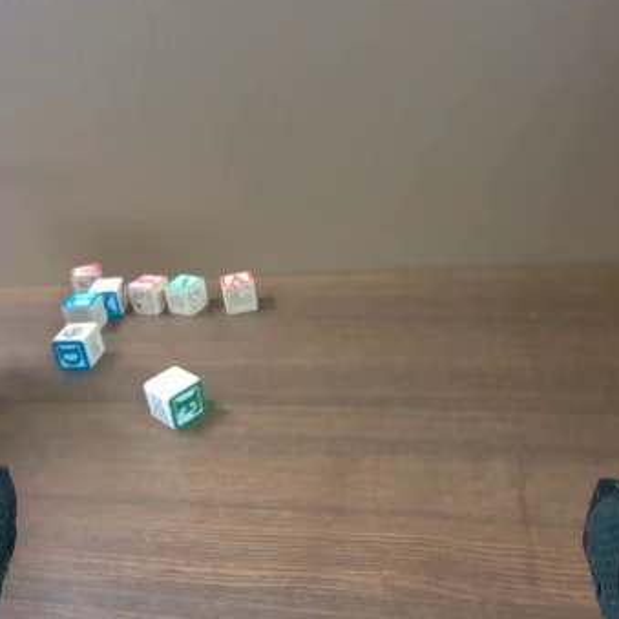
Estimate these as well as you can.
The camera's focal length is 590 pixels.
Relative to the jaws, the side-to-side position of the bird-marked cube near <174, 393> is 0.091 m left.
In the pointing direction, the distance still to close between the jaws and the bird-marked cube near <174, 393> is 0.276 m.
